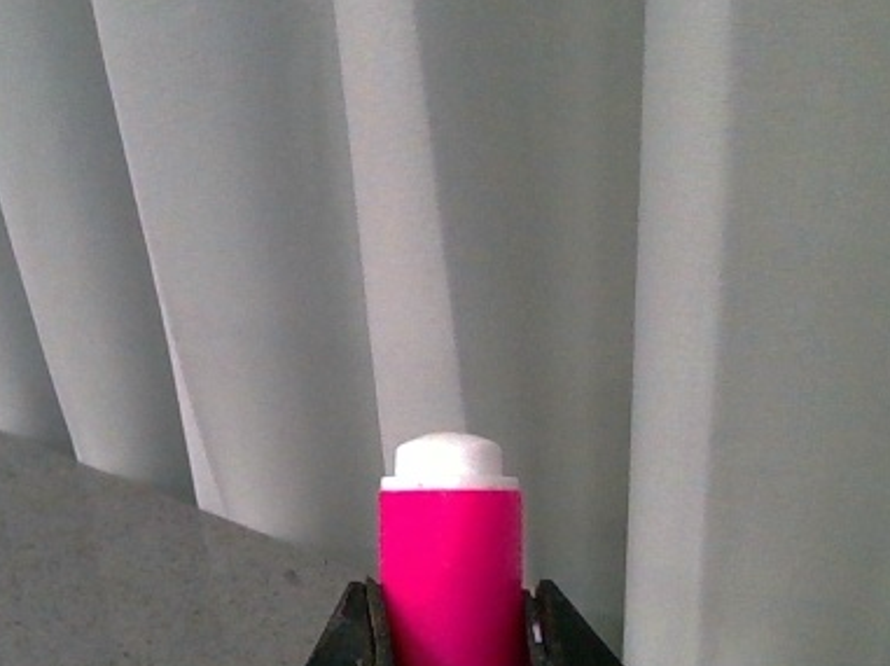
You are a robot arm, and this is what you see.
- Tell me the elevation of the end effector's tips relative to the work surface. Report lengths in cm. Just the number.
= 26.4
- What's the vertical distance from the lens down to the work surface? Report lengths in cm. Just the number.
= 32.8
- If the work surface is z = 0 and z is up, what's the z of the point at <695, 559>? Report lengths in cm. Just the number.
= 8.3
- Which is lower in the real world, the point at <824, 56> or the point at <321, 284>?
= point at <321, 284>
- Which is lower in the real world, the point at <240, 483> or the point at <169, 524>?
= point at <169, 524>
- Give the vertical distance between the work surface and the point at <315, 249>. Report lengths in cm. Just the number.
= 18.6
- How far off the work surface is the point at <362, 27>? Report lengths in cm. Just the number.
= 30.2
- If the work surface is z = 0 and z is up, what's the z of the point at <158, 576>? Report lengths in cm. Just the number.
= 0.0
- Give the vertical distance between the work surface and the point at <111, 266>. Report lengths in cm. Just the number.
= 16.5
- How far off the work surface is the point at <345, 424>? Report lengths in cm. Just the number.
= 7.4
